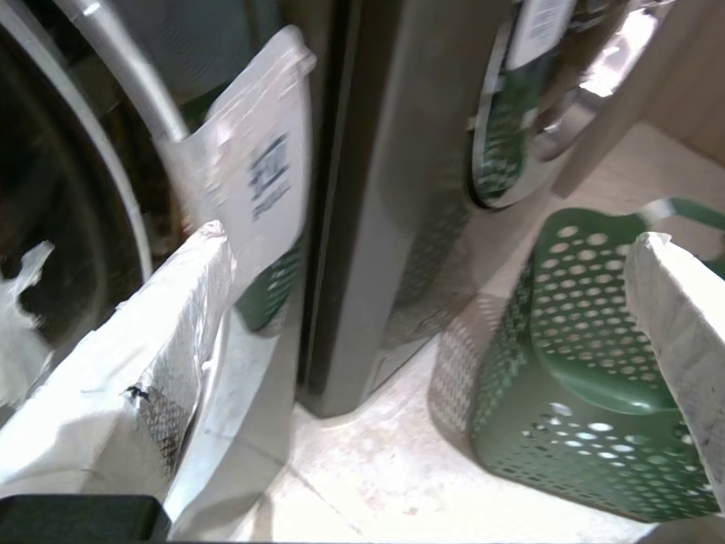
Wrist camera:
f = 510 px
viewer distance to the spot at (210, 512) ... 509mm
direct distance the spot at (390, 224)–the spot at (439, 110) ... 99mm
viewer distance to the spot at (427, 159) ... 377mm
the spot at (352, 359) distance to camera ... 572mm
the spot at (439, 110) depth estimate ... 342mm
